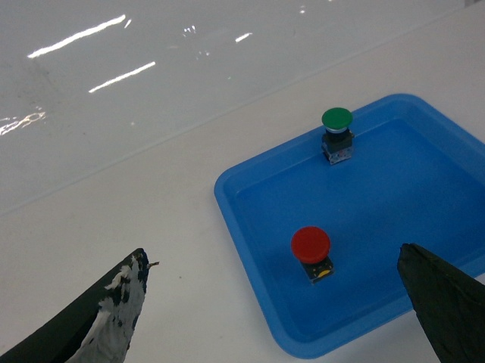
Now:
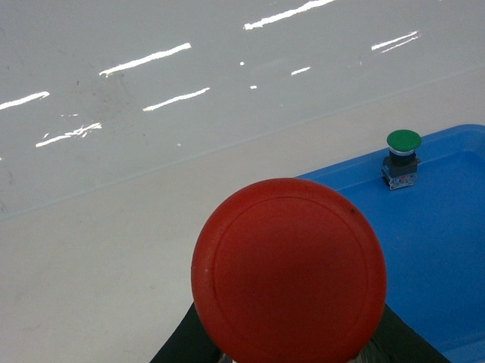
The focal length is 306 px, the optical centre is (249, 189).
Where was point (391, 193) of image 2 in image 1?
[331, 168]
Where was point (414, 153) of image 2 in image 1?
[347, 129]
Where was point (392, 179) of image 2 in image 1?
[331, 155]
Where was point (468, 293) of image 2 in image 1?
[395, 254]
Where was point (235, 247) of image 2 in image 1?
moved
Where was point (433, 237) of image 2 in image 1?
[368, 206]
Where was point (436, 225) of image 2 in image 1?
[370, 195]
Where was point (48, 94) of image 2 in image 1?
out of view
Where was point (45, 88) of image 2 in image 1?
out of view
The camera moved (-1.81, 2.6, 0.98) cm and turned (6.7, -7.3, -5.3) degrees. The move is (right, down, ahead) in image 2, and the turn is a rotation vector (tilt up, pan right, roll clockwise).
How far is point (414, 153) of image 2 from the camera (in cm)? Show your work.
In image 1: (347, 129)
Lens distortion: small
Corrected for the turn = (347, 129) rotated by (-6.7, 7.3, 5.3) degrees = (394, 175)
Parallax in y = 175 - 153 = 22 px
Pixels from centre = 175 - 189 = -14 px
Depth = (focal length * move down - pixels from centre * move ahead) / parallax = (306 * 2.6 - (-14) * 0.98) / 22 = (795.6 - (-13.72)) / 22 = 809.32 / 22 = 36.8 cm
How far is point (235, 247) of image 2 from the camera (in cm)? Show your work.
In image 1: it moved, so can't triangulate
Depth: about 6.1 cm
